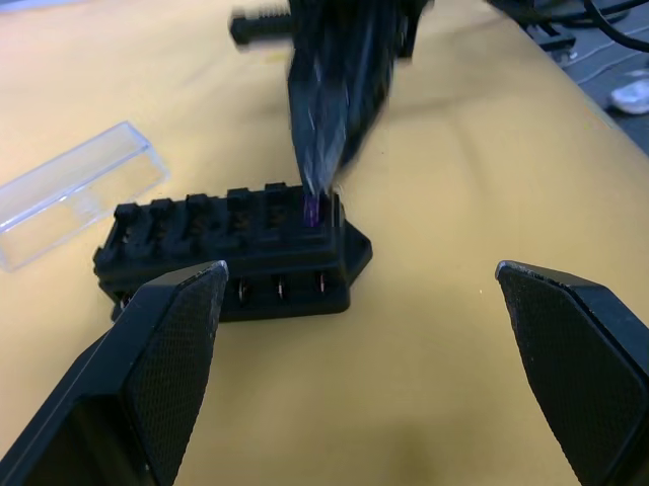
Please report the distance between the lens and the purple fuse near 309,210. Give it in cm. 14.0 centimeters or so.
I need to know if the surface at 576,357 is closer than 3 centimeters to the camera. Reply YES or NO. NO.
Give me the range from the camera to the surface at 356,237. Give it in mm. 164 millimeters, roughly.
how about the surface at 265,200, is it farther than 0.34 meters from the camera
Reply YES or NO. NO.
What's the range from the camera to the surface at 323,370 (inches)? The surface at 323,370 sits about 5.3 inches away.
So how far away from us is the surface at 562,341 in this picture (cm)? The camera is 7.5 centimeters from the surface at 562,341.
